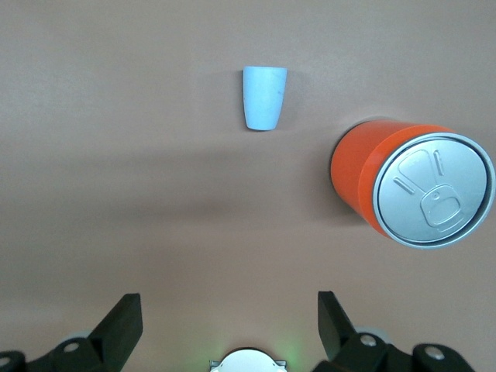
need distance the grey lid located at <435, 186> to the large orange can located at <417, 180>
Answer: 2.6 cm
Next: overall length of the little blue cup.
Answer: 10.6 cm
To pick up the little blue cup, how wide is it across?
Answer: 6.9 cm
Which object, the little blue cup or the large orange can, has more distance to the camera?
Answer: the little blue cup
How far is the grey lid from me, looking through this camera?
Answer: 40.0 cm
